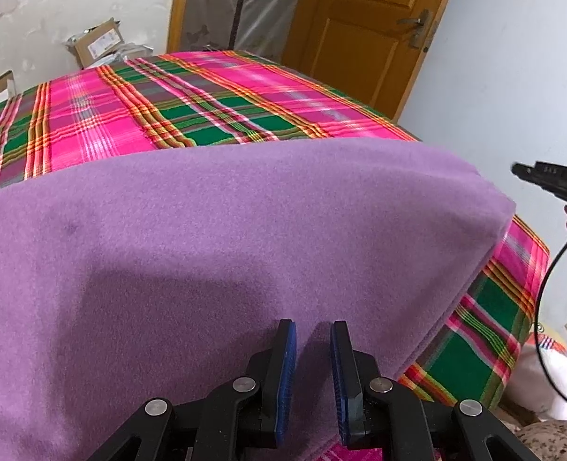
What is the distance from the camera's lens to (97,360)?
0.088 metres

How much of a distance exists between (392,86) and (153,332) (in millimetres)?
1282

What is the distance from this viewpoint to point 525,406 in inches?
10.61

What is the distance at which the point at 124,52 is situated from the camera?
0.843 metres

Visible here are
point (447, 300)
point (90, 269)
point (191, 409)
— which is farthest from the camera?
point (447, 300)

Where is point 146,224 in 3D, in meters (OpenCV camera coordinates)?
(-0.069, -0.004, 0.132)

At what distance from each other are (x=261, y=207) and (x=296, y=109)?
9.11 inches

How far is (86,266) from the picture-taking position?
11.1cm

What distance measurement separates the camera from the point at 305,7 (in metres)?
1.392

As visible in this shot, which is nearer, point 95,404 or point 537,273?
point 95,404

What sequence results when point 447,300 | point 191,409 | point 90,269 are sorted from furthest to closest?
1. point 447,300
2. point 90,269
3. point 191,409

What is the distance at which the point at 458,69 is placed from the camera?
0.979 m

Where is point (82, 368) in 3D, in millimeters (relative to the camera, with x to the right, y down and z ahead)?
(-83, 52, 84)

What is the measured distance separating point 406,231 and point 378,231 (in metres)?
0.022

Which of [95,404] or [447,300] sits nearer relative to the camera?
[95,404]

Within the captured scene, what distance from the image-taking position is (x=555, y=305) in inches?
32.30

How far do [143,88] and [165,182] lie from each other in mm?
292

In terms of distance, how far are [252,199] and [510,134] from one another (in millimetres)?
1258

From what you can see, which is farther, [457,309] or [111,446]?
[457,309]

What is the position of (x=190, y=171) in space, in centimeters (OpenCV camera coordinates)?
(-5.5, -3.5, 16.0)

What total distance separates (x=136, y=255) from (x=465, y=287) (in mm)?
190

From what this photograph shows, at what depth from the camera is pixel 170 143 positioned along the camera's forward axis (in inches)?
9.23

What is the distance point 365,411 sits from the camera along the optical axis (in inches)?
2.52
